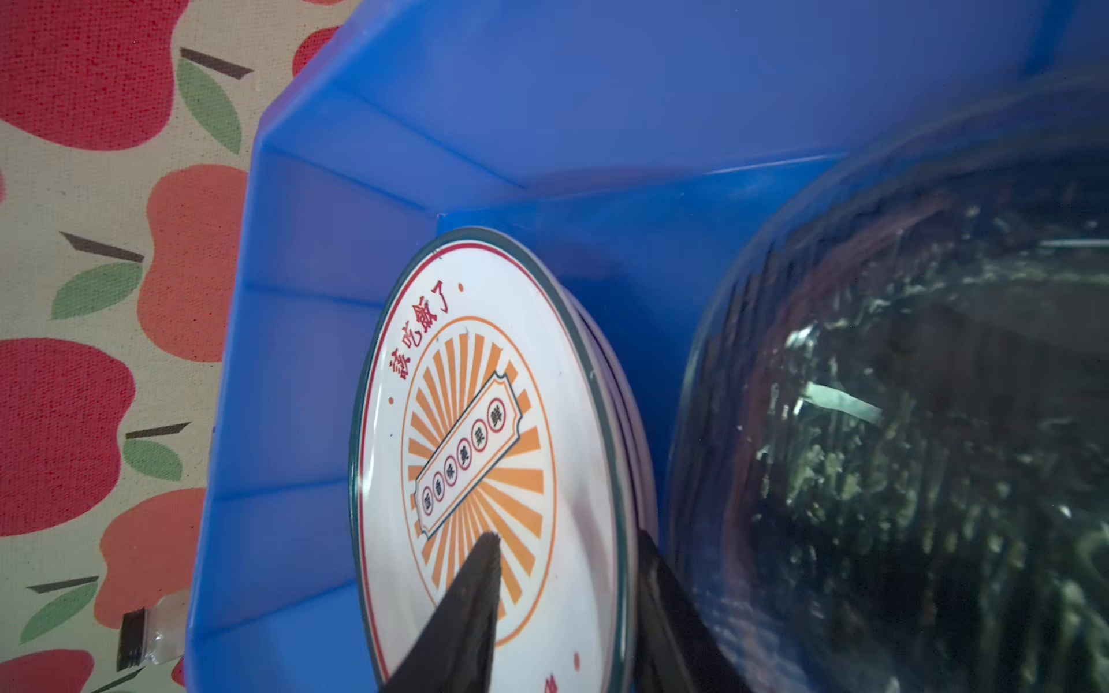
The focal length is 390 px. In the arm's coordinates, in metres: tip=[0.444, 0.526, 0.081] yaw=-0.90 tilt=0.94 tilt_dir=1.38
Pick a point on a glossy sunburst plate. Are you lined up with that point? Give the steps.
Glossy sunburst plate: at (498, 441)
Where the gripper would land if lowered vertically: (587, 540)
Offset right in the image ≈ -0.047 m
Offset up in the image ≈ 0.022 m
Image right, in the arm's axes = (cos(yaw), sin(yaw)) = (cos(-0.90), sin(-0.90)) = (0.622, -0.783)
Image up, in the arm's axes = (-sin(yaw), cos(yaw)) = (0.783, 0.622)
Move = offset right × image right + offset up × image up = -0.047 × (0.622, -0.783) + 0.022 × (0.783, 0.622) = (-0.012, 0.050) m
Goal = tip + move = (0.444, 0.526) + (-0.012, 0.050) = (0.432, 0.576) m
Length of the move = √((-0.012)² + 0.050²) = 0.051 m
Lined up (within 0.02 m)? 0.051 ≥ 0.02, so no
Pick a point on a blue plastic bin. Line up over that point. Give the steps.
Blue plastic bin: at (464, 111)
Where the gripper would land if lowered vertically: (587, 540)
Offset right in the image ≈ -0.023 m
Offset up in the image ≈ 0.116 m
Image right, in the arm's axes = (cos(yaw), sin(yaw)) = (cos(-0.90), sin(-0.90)) = (0.622, -0.783)
Image up, in the arm's axes = (-sin(yaw), cos(yaw)) = (0.783, 0.622)
Move = offset right × image right + offset up × image up = -0.023 × (0.622, -0.783) + 0.116 × (0.783, 0.622) = (0.077, 0.090) m
Goal = tip + move = (0.444, 0.526) + (0.077, 0.090) = (0.521, 0.616) m
Length of the move = √(0.077² + 0.090²) = 0.118 m
Lined up before the move (within 0.02 m)? 0.118 ≥ 0.02, so no
